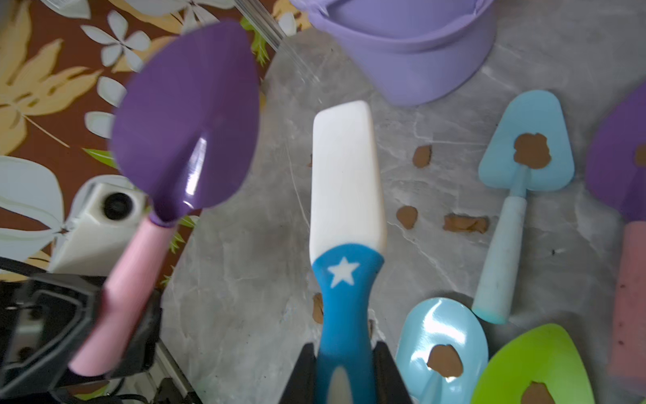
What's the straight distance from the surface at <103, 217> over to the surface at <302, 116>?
Approximately 14.2 inches.
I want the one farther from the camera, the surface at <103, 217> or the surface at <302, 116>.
The surface at <302, 116>.
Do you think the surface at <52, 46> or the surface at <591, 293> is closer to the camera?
The surface at <591, 293>.
